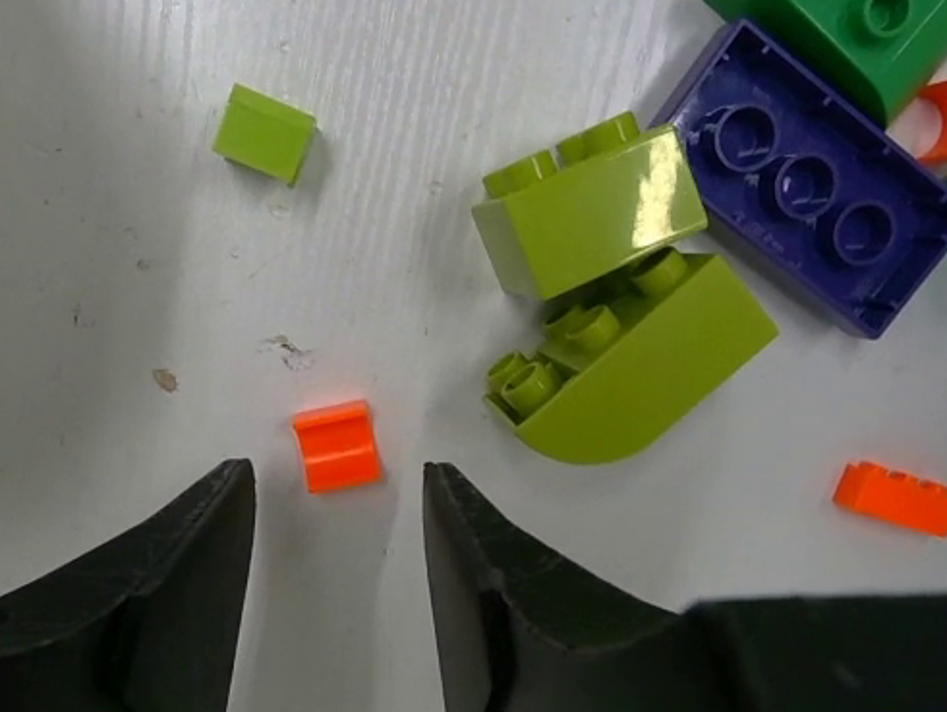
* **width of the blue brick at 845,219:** 3.2 cm
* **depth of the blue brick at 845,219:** 15.3 cm
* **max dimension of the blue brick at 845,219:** 6.4 cm
